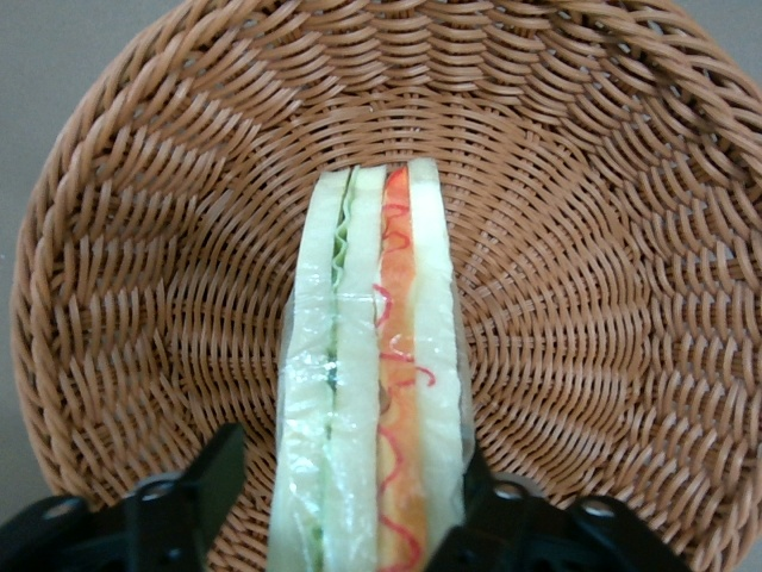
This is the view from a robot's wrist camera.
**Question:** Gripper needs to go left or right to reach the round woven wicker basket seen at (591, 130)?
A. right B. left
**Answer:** A

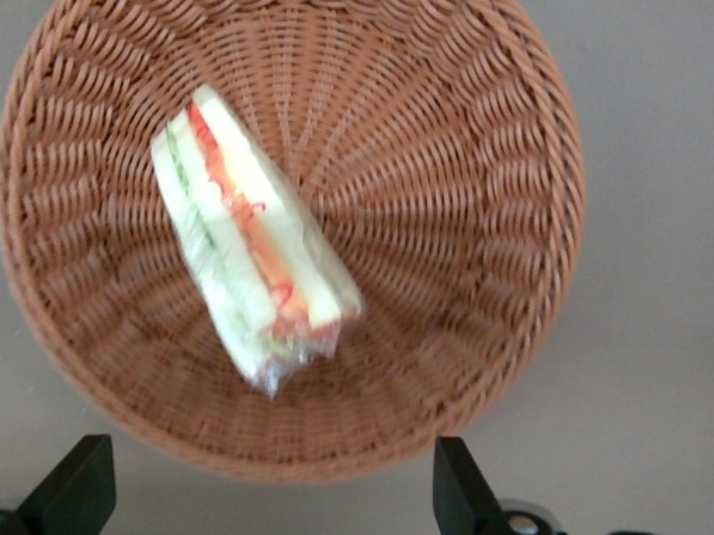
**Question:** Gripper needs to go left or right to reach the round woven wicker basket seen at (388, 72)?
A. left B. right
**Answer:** B

